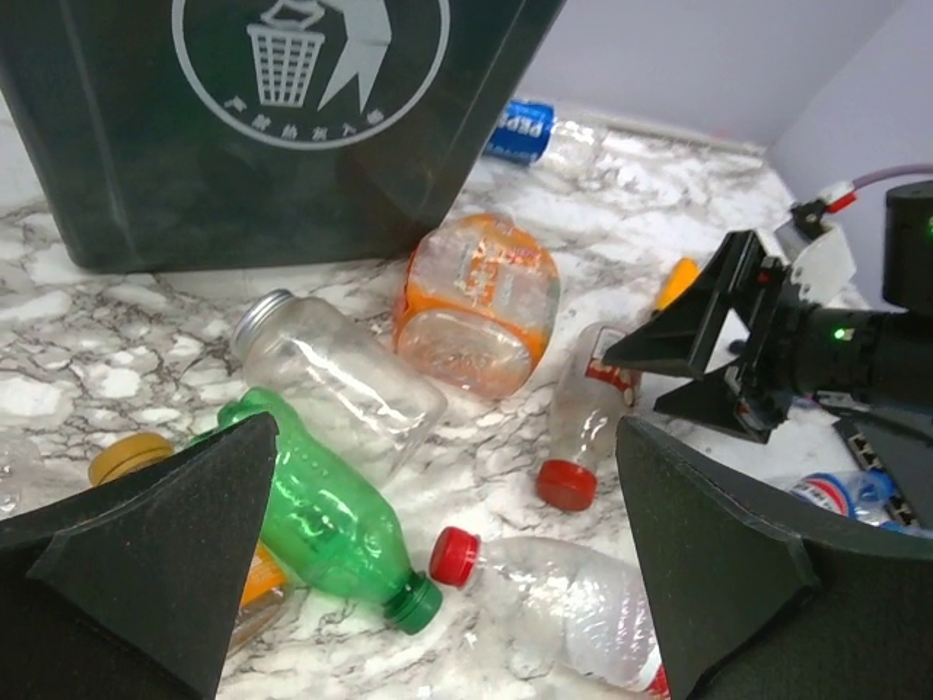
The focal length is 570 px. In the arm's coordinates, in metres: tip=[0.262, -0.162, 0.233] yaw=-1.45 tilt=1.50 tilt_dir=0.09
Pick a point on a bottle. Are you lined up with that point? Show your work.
Bottle: at (481, 295)
Going straight down, the gripper lands at: (329, 601)
Error right in the image: about 0.077 m
Error up in the image: about 0.212 m
Image right, in the arm's axes = (cos(yaw), sin(yaw)) = (cos(-1.45), sin(-1.45)) = (0.121, -0.993)
Image up, in the arm's axes = (-sin(yaw), cos(yaw)) = (0.993, 0.121)
Move = error right * image right + error up * image up = 0.077 * (0.121, -0.993) + 0.212 * (0.993, 0.121) = (0.220, -0.051) m
New position = tip + move = (0.262, -0.162) + (0.220, -0.051) = (0.482, -0.213) m
Distance to move = sqrt(0.220^2 + (-0.051)^2) = 0.226 m
Lined up (within 0.02 m)? 0.226 >= 0.02, so no
